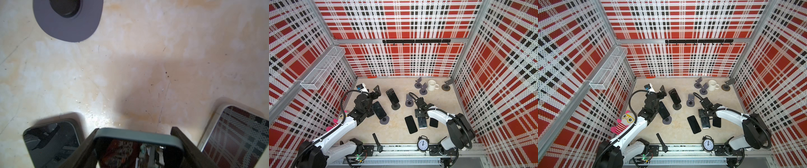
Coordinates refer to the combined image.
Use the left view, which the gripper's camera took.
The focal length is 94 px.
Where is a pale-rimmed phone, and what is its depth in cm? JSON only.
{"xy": [235, 138], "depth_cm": 11.8}
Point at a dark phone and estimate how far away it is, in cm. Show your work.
Position in the image: (53, 142)
Opposite edges: (28, 152), (83, 135)
Span in the image = sqrt((83 - 28)^2 + (152 - 135)^2) = 58 px
Real span ≈ 7.4 cm
Distance from the camera = focal length * real span / span in the image = 94 * 7.4 / 58 = 12.0 cm
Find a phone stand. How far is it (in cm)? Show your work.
Position in the image: (66, 26)
Opposite edges: (36, 21), (99, 21)
Span in the image = 99 - 36 = 63 px
Real span ≈ 7.8 cm
Distance from the camera = focal length * real span / span in the image = 94 * 7.8 / 63 = 11.6 cm
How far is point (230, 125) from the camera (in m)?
0.116
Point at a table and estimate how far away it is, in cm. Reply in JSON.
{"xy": [131, 65], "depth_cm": 11.9}
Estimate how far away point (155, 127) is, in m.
0.127
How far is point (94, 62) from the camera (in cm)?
11.9
